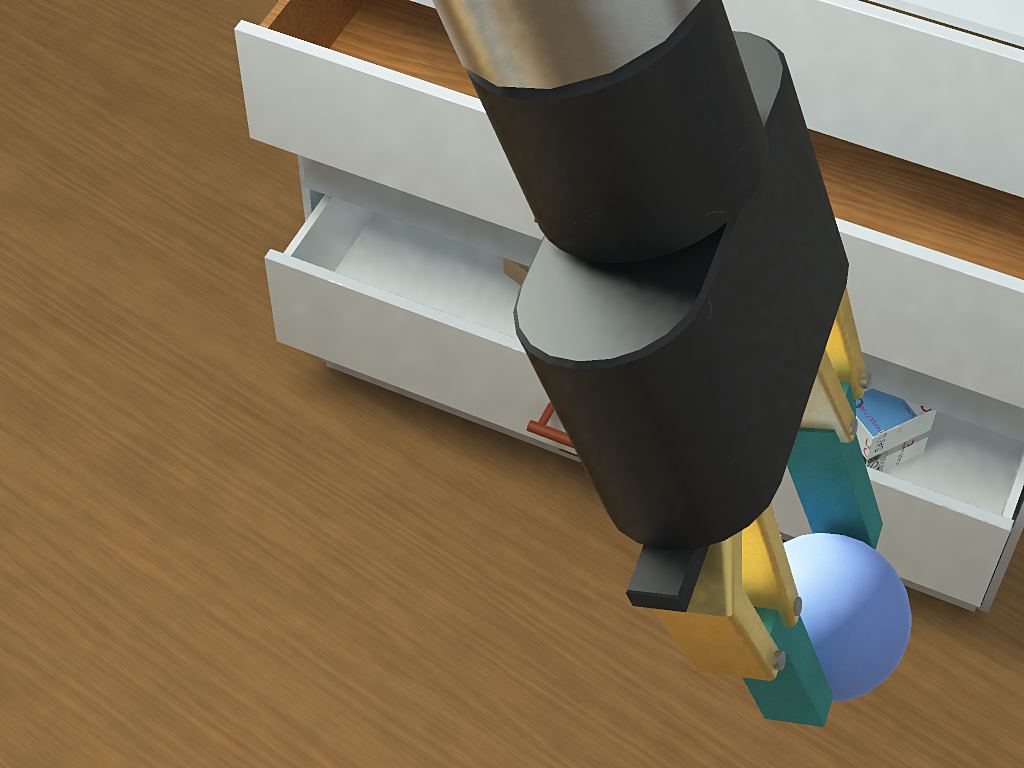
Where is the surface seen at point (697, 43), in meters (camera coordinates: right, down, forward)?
(0.034, -0.062, 0.341)

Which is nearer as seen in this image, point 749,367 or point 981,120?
point 749,367

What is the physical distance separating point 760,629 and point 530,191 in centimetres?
12.1

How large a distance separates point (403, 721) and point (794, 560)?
52.73 inches

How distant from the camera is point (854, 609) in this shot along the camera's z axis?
1.554 feet

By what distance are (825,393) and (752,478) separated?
72 mm

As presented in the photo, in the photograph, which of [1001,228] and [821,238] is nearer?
[821,238]

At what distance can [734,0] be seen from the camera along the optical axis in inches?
54.99

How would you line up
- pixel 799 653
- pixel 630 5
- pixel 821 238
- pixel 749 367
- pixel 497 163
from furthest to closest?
pixel 497 163
pixel 799 653
pixel 821 238
pixel 749 367
pixel 630 5

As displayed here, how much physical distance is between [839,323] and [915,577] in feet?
4.197

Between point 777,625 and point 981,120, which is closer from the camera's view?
point 777,625

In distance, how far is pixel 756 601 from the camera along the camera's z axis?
1.444 ft

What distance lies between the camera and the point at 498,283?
191.1cm

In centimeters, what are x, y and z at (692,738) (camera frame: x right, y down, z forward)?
(17.0, 33.4, 177.4)

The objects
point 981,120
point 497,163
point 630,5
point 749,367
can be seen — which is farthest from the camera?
point 497,163

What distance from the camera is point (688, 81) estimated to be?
0.342 meters

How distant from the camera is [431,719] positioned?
178.4 cm

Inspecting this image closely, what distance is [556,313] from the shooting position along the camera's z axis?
369mm

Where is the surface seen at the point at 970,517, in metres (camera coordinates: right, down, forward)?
(0.389, 0.113, 1.597)

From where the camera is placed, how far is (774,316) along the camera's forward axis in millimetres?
392

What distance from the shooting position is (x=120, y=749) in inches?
69.41

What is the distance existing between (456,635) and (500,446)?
0.753ft

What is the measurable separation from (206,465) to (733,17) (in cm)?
81.4
